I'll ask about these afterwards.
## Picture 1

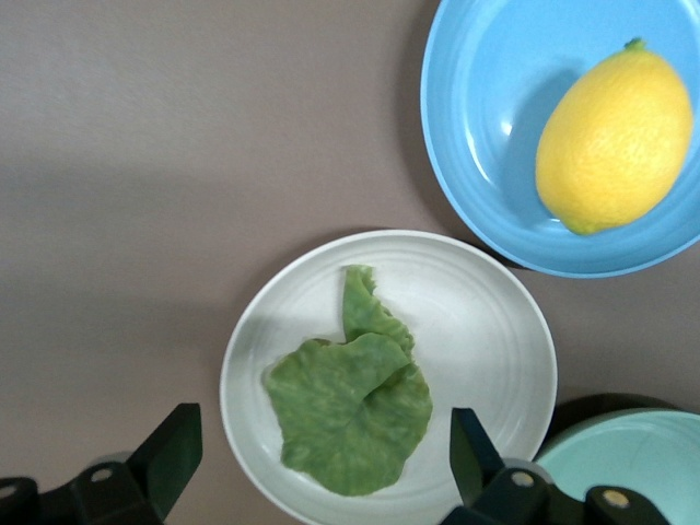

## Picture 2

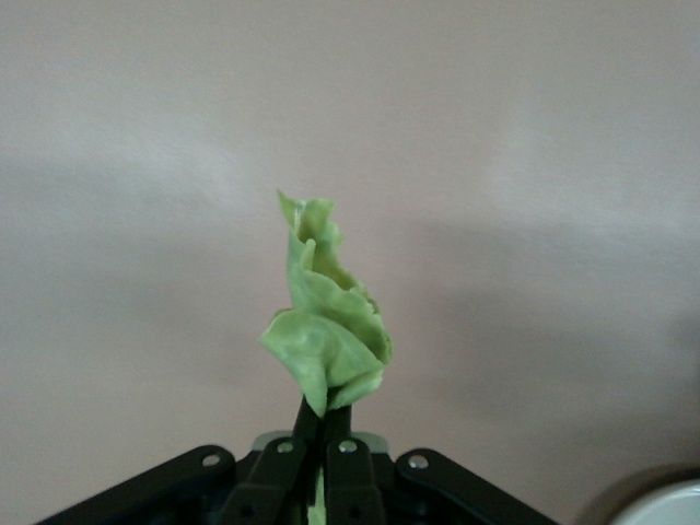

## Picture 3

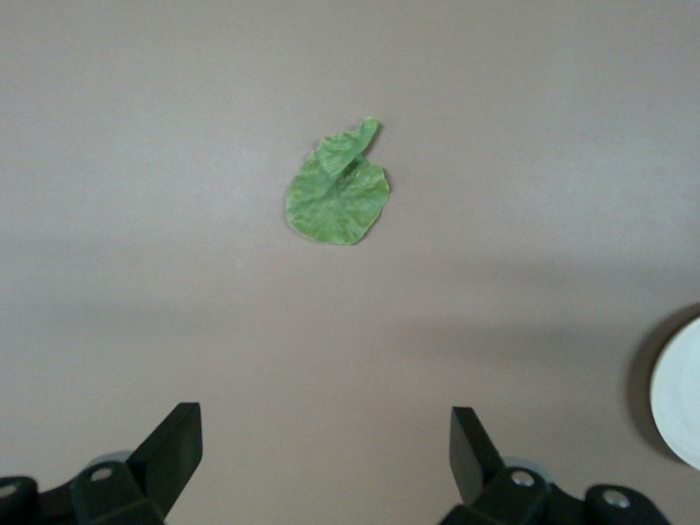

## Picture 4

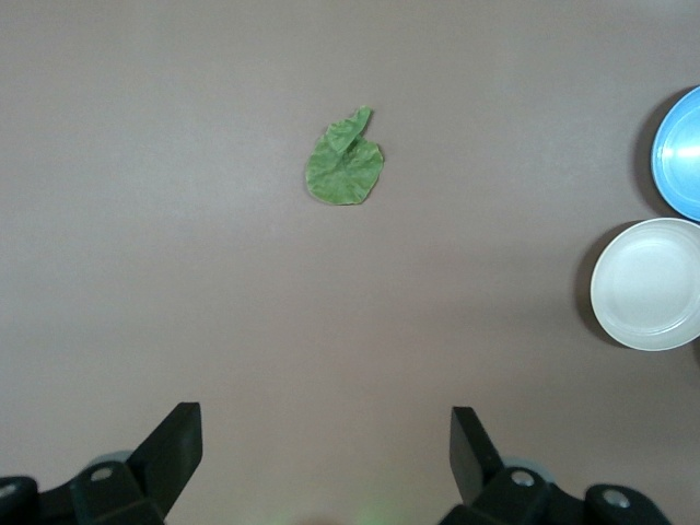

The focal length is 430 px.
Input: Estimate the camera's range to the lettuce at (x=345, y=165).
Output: 63 cm
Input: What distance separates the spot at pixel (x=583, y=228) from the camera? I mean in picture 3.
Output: 47 cm
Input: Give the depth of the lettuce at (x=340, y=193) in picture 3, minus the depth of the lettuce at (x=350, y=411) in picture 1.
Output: 22 cm
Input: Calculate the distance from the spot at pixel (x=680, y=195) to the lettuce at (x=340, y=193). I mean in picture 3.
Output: 37 cm
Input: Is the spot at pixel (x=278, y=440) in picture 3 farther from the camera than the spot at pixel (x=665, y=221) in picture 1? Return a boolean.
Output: true
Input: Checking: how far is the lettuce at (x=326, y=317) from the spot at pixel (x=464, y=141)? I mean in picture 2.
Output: 22 cm
